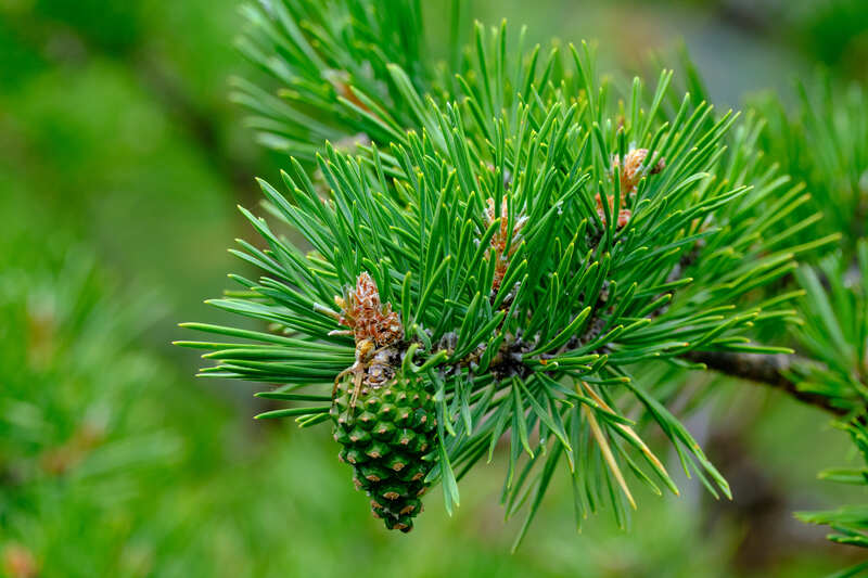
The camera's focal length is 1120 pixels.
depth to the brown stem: 35 centimetres.
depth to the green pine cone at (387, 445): 28 centimetres.
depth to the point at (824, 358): 35 centimetres.
